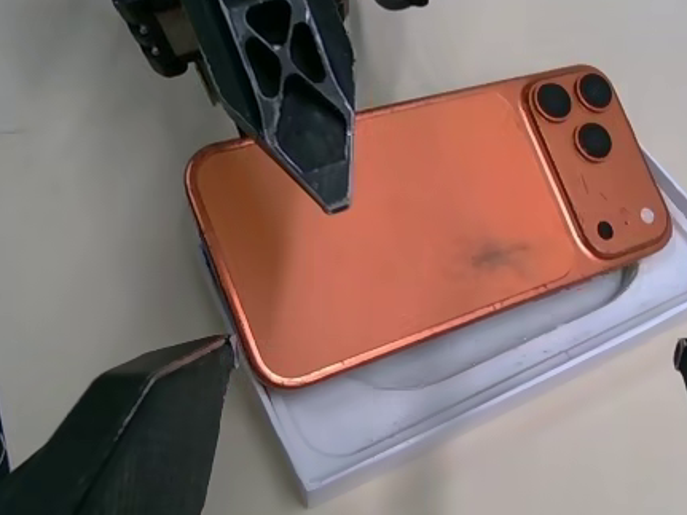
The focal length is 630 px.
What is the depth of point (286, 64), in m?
0.108
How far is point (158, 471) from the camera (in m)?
0.072
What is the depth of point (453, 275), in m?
0.185
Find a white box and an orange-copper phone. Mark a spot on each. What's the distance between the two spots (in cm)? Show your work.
White box: pixel (354, 424), depth ≈ 18.9 cm
Orange-copper phone: pixel (504, 193), depth ≈ 20.0 cm
Gap in the image plane ≈ 8.5 cm
Depth gap = 20.0 − 18.9 = 1.1 cm
Straight-line distance = √(gap in the image plane² + depth gap²) = √(8.5² + 1.1²) = 8.6 cm
